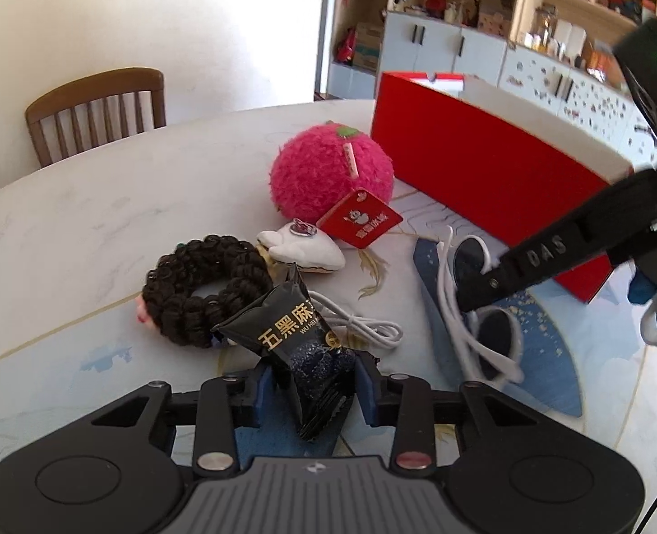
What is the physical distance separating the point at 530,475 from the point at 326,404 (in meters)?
0.099

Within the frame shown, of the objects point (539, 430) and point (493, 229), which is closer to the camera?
point (539, 430)

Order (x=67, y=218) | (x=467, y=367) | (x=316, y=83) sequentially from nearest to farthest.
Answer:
(x=467, y=367), (x=67, y=218), (x=316, y=83)

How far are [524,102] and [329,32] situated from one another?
282.3 centimetres

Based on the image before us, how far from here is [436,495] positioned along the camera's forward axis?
4.8 cm

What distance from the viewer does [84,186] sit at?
11.54 inches

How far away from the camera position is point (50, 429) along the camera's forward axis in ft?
0.409

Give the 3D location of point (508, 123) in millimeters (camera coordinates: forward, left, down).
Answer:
(233, -149, -120)

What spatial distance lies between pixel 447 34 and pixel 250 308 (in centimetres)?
237.1

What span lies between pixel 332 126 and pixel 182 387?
20.3 cm

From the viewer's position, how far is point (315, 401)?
134mm

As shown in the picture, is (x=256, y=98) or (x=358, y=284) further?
(x=256, y=98)

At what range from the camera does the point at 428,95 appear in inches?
10.80

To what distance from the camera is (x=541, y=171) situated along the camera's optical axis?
0.757 ft

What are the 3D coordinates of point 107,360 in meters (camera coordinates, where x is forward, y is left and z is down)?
(0.164, 0.131, 0.055)

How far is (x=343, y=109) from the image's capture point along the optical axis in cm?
51.6

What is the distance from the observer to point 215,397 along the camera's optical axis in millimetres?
87

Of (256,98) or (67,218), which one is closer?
(67,218)

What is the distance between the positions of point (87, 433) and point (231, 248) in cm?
15.6

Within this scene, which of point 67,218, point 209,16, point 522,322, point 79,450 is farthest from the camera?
point 209,16

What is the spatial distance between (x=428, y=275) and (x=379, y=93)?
0.646 ft

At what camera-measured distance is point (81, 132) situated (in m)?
0.759

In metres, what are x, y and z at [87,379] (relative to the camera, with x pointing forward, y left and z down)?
(0.153, 0.141, 0.064)
